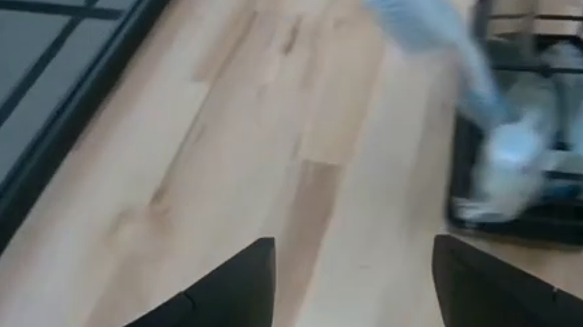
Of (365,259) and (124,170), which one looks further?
(124,170)

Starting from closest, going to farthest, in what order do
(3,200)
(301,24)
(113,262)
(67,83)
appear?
(113,262), (3,200), (301,24), (67,83)

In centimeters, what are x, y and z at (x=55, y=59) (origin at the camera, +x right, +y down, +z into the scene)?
(-101.9, -45.1, 193.3)

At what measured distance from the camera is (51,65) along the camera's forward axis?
1.91m

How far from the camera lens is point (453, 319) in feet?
0.30

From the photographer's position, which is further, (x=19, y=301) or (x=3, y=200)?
(x=3, y=200)

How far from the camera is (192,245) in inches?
11.46

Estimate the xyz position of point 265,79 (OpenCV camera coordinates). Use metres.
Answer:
(-0.021, -0.069, 0.357)

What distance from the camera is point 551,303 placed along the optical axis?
0.216 feet

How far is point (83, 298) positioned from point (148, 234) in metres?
0.06

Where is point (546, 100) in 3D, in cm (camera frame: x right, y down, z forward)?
(10.3, -2.6, 16.7)

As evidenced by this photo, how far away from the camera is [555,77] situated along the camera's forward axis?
0.18 m

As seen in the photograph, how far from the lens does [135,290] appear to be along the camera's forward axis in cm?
28.3

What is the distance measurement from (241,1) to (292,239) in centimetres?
25.4

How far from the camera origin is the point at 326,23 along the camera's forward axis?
1.236 ft

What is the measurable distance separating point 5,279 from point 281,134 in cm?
21.8

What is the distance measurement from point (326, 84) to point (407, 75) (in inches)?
2.47

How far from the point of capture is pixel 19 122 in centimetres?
175.7

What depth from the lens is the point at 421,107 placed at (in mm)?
306

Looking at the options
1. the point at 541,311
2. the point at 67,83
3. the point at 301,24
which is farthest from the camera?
the point at 67,83

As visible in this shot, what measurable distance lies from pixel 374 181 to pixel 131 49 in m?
0.27

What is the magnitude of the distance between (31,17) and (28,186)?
221.5 centimetres

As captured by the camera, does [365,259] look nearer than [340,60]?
Yes
